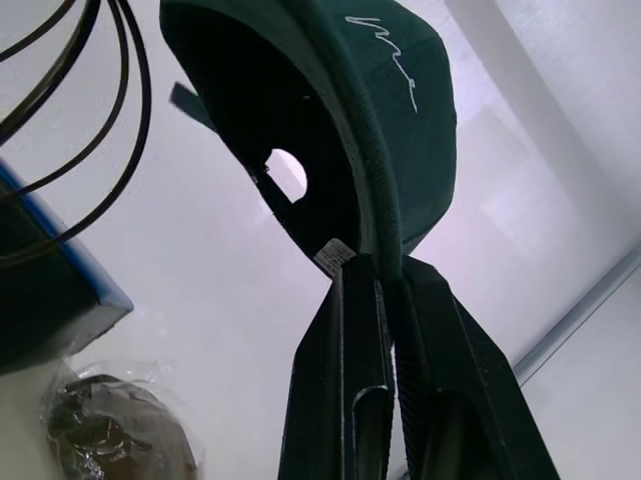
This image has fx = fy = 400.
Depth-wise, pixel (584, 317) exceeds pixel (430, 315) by 714mm.
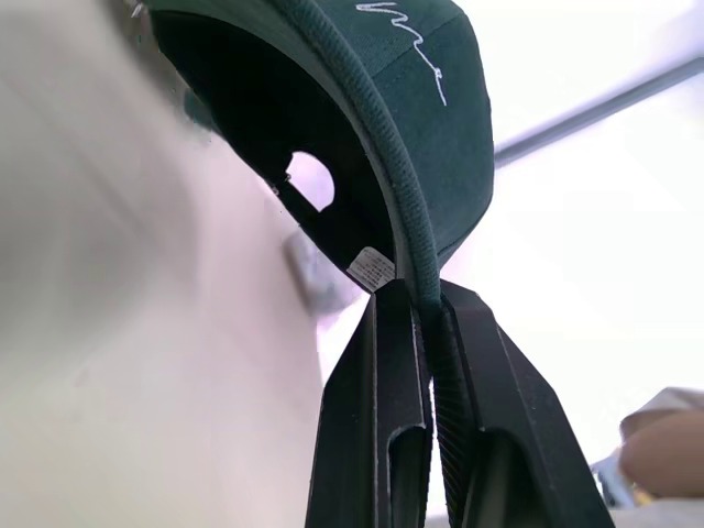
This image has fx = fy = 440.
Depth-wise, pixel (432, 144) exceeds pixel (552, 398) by 60mm.
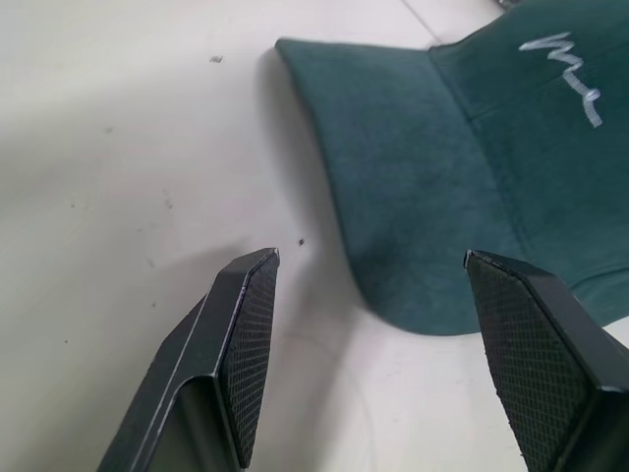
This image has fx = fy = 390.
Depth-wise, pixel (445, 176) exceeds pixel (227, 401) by 101mm.
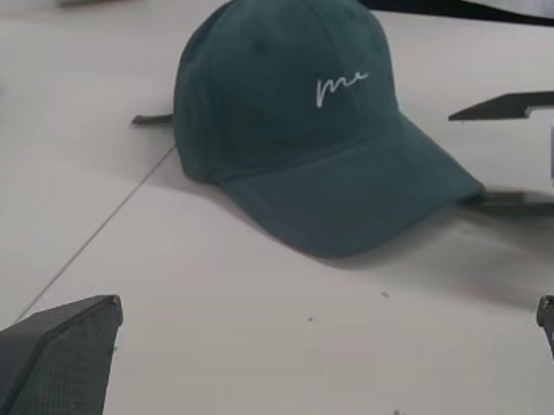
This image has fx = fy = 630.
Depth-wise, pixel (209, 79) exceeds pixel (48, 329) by 352mm.
